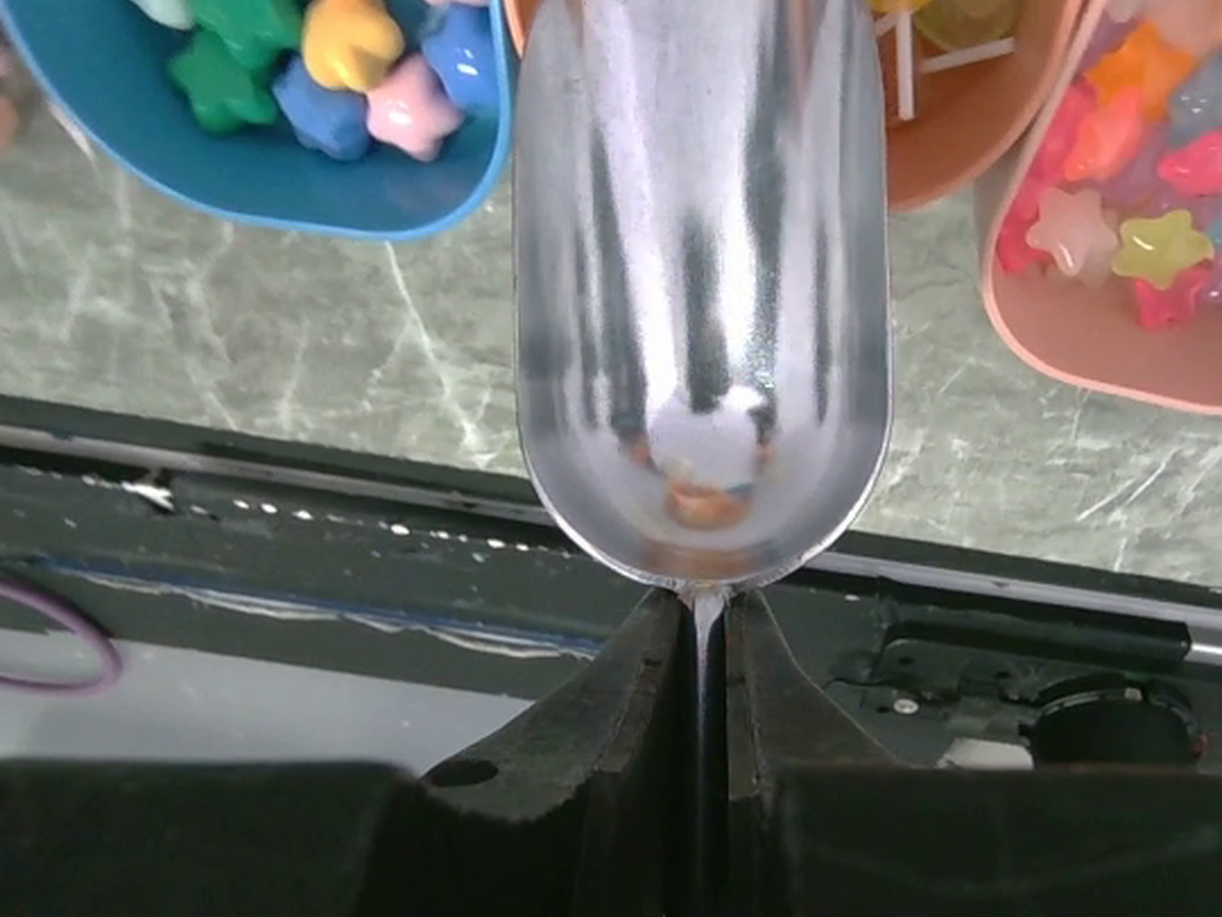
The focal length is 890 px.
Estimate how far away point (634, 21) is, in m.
0.107
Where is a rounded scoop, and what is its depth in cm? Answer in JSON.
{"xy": [702, 118], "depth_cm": 11.0}
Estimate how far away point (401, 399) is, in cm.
29.9
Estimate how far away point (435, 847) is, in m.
0.032
